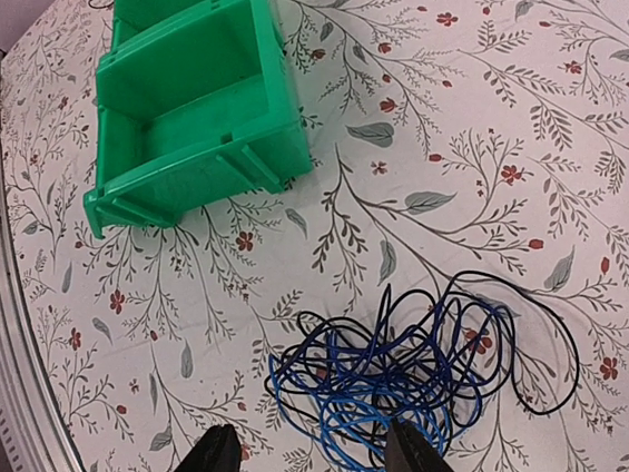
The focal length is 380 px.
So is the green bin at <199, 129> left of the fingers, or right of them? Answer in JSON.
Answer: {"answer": "left"}
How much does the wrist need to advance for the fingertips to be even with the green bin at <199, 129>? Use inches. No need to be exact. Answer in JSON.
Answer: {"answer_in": 9}
